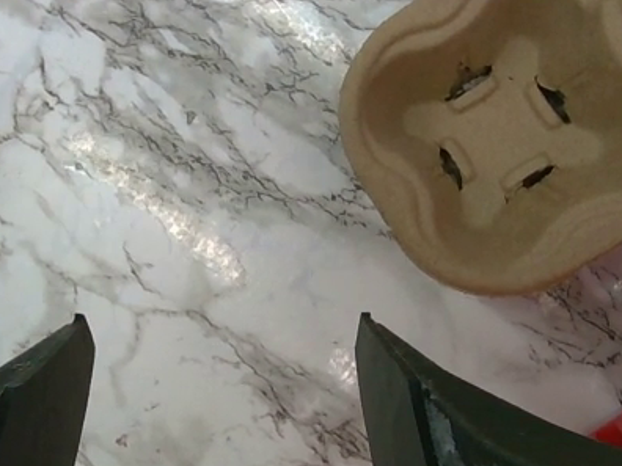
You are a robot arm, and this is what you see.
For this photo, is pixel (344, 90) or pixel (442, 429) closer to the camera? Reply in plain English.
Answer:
It looks like pixel (442, 429) is nearer.
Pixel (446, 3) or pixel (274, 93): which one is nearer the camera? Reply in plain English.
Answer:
Pixel (446, 3) is the nearer one.
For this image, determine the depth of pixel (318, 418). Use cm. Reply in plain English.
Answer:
It's roughly 31.1 centimeters from the lens.
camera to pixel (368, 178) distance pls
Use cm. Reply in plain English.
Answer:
That's 21.9 centimeters.
